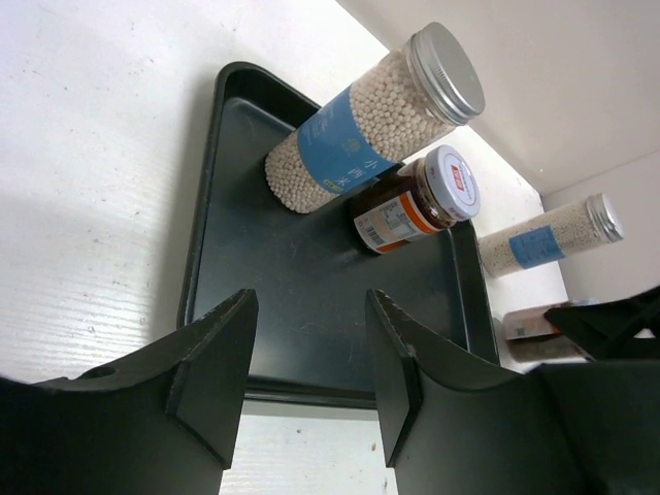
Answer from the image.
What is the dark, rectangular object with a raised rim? It is a black tray.
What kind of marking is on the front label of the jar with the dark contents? A barcode
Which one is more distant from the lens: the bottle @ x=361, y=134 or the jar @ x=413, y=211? jar
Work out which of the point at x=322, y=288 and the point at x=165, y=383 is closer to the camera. point at x=165, y=383
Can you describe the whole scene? A black tray sits on a white surface, holding a tall clear container of small pale beads and a shorter jar with dark contents. Another container of pale grains and a partly hidden object are outside the tray on the right. The two dark fingers of a gripper reach in from the bottom of the picture.
